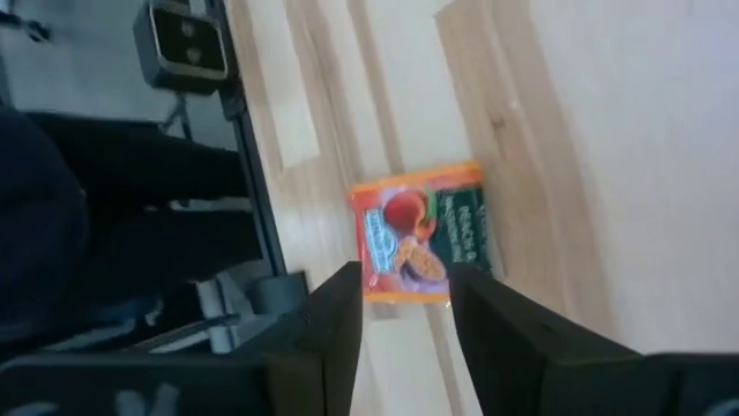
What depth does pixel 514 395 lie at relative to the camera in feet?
0.226

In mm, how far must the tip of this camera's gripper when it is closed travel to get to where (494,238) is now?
70

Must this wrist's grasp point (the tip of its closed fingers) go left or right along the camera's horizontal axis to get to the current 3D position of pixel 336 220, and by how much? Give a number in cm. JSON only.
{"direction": "left", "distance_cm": 3.0}

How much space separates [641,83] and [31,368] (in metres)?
0.166

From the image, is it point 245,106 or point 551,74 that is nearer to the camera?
point 551,74

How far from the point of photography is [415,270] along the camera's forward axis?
0.187 metres

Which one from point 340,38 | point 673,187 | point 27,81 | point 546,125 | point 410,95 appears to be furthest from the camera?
point 27,81

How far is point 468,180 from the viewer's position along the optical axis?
0.166m

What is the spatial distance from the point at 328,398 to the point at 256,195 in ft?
0.692

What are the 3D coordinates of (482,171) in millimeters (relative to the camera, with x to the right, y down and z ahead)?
(49, -17, 164)

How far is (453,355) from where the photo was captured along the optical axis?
0.593ft

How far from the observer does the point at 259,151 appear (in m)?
0.251

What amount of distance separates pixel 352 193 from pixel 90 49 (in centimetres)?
266.3

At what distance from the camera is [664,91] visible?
12.4 cm

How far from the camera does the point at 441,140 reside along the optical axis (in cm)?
17.3

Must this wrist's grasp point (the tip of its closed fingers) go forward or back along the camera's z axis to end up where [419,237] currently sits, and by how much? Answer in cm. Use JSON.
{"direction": "forward", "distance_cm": 7.3}

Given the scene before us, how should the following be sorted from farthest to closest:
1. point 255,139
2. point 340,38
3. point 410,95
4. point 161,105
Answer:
point 161,105
point 255,139
point 340,38
point 410,95

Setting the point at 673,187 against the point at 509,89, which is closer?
the point at 673,187

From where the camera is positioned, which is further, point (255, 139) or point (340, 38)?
point (255, 139)

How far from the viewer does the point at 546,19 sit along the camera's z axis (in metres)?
0.143

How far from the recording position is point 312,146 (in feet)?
0.729

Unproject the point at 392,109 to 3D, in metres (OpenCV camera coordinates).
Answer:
(0.011, -0.051, 0.188)

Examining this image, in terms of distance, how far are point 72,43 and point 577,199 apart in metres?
3.030

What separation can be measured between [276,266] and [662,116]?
21.6 centimetres

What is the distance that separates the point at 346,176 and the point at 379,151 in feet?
0.083

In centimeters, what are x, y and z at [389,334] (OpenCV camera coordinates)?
(1.0, 6.6, 20.2)

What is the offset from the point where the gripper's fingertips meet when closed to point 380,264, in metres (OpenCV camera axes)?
(-0.005, 0.009, 0.089)
